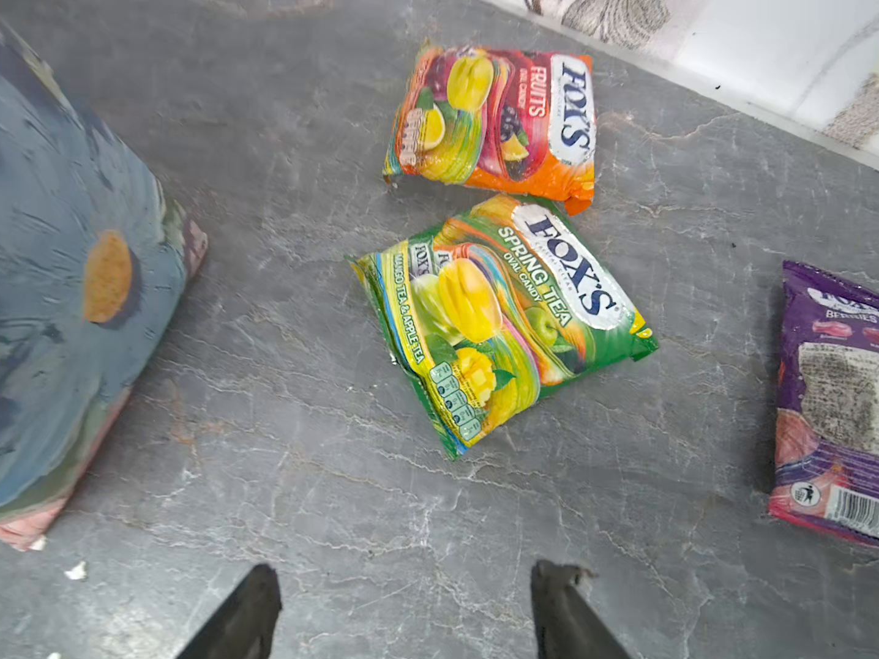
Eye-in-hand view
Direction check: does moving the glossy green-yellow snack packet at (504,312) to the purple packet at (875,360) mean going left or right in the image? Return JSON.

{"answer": "right"}

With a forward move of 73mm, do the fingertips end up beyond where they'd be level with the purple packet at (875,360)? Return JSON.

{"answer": false}

